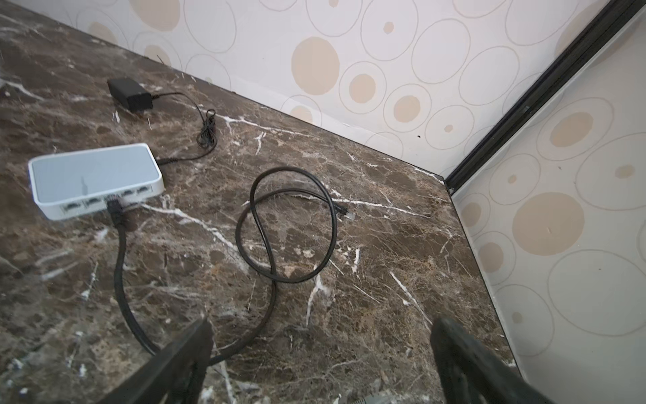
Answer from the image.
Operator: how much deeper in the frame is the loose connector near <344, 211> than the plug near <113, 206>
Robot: 4.8 inches
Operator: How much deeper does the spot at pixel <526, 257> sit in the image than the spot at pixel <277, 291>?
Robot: 5.4 inches
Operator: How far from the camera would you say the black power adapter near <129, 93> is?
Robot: 13.5 inches
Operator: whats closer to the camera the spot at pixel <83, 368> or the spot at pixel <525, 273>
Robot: the spot at pixel <83, 368>
